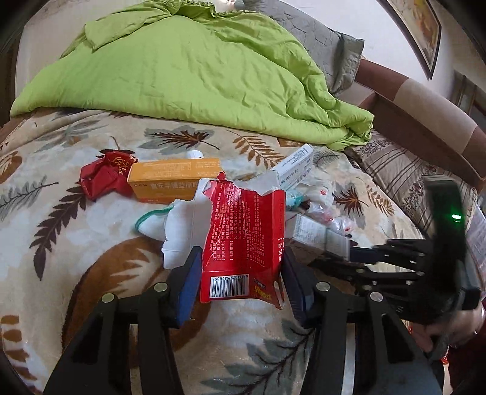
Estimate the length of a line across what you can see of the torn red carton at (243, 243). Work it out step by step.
Real size ~ 7.3 cm
Endpoints: (241, 298), (245, 189)
Apparent size = sqrt((245 - 241)**2 + (298 - 189)**2) = 109 px
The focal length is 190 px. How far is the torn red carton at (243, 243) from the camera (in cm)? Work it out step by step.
Depth = focal length * real size / apparent size = 190 * 7.3 / 109 = 12.7 cm
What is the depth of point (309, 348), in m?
0.125
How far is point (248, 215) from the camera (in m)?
0.119
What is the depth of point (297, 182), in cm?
23.8
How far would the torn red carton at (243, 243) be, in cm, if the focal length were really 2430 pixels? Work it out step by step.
Depth = focal length * real size / apparent size = 2430 * 7.3 / 109 = 162.7 cm
